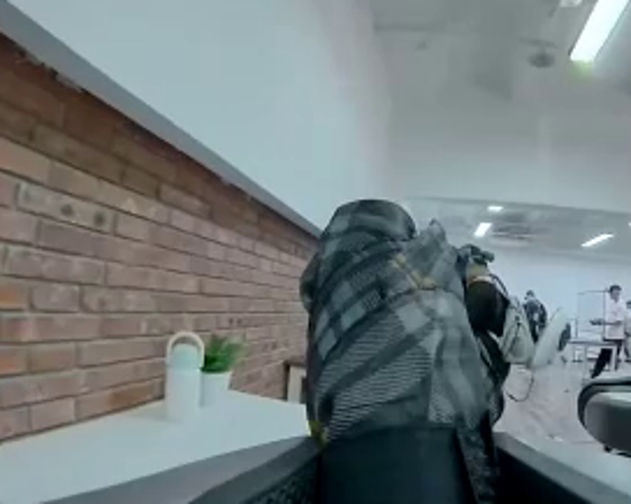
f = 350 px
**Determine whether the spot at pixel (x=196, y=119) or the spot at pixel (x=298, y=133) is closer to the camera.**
spot at pixel (x=196, y=119)

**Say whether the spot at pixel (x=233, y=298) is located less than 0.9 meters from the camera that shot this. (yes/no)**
No

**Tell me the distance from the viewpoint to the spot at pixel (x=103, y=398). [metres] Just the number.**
0.80

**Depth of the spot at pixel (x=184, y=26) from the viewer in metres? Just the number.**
0.77

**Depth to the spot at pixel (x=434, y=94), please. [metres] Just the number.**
3.26

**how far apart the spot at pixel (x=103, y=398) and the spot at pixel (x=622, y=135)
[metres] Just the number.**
4.25

